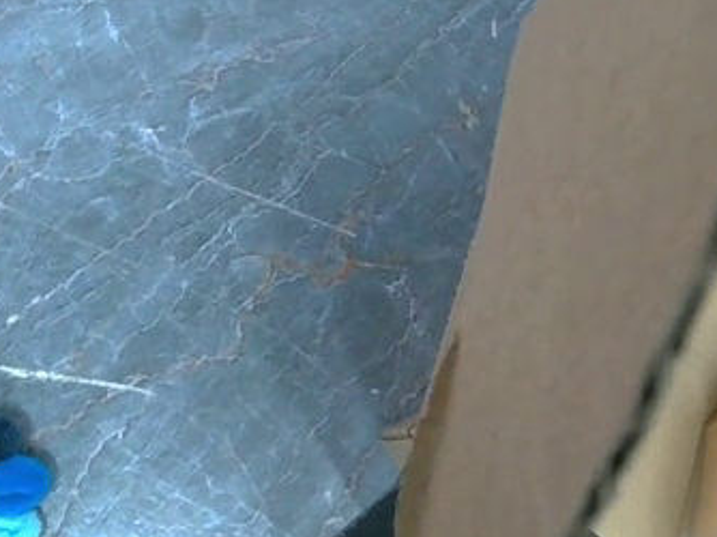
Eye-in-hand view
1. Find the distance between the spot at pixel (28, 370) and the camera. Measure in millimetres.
290 millimetres from the camera.
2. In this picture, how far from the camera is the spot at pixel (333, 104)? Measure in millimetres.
Somewhere near 321 millimetres.
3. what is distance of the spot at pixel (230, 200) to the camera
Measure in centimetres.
Depth: 30.9 centimetres.
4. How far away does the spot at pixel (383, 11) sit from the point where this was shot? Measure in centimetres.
The depth is 33.1 centimetres.
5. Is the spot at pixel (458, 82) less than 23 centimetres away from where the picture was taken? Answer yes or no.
no
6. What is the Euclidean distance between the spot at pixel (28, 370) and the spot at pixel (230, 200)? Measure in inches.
approx 3.4 inches
